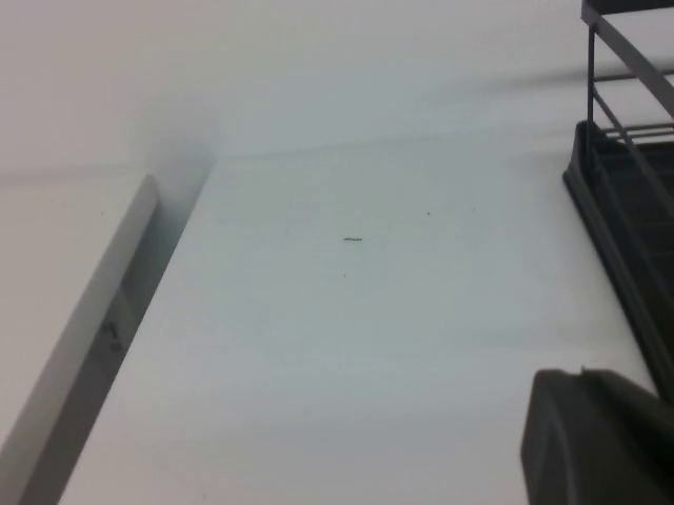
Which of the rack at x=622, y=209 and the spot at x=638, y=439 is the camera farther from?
The rack at x=622, y=209
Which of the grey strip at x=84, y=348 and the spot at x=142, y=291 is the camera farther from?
The spot at x=142, y=291
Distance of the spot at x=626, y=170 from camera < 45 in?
Yes
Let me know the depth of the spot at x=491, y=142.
~57.0 cm
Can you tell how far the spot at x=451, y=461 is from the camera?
~30.7 cm
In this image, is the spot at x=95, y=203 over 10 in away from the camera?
Yes
